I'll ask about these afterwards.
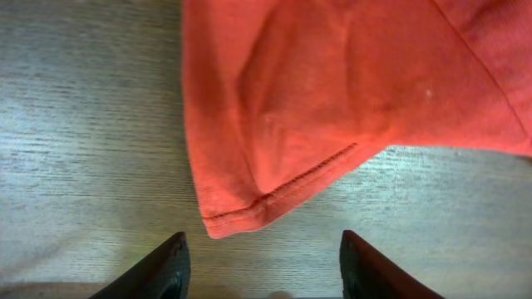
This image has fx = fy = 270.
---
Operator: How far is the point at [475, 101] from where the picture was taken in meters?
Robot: 0.12
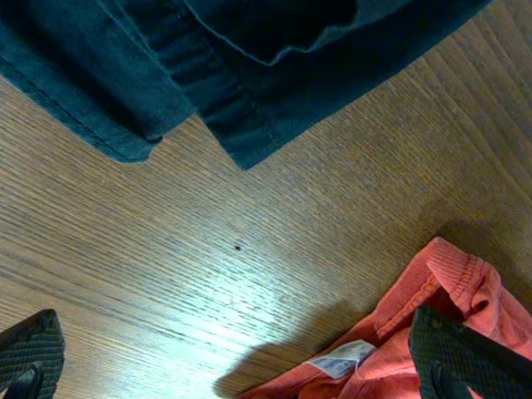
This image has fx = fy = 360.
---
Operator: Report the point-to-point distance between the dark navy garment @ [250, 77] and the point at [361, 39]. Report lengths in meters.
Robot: 0.03
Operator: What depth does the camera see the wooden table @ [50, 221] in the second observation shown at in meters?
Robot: 0.14
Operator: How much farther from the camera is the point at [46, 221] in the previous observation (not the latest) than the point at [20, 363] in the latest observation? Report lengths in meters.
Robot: 0.08
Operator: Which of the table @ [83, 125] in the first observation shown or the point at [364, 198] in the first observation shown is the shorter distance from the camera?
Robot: table @ [83, 125] in the first observation shown
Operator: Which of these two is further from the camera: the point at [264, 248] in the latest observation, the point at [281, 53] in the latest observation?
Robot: point at [264, 248] in the latest observation
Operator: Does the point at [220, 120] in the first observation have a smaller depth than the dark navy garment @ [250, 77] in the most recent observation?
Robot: No.
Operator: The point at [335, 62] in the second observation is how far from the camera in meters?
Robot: 0.08
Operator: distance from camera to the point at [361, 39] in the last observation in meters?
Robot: 0.08
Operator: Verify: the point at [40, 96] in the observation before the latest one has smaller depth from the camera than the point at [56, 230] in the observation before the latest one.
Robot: Yes.
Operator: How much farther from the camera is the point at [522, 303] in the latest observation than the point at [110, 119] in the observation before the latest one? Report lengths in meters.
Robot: 0.10
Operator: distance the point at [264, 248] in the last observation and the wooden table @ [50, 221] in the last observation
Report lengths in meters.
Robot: 0.09
